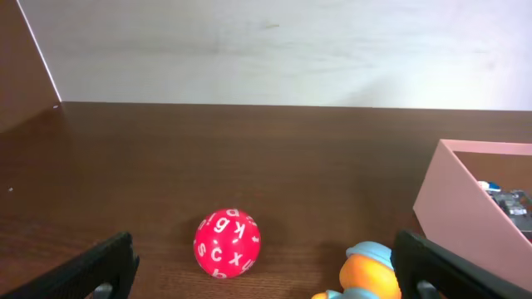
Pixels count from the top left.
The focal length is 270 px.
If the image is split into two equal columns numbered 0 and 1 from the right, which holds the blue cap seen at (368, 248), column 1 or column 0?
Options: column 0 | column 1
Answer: column 0
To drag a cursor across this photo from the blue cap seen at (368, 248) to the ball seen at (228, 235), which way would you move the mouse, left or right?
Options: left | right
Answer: left
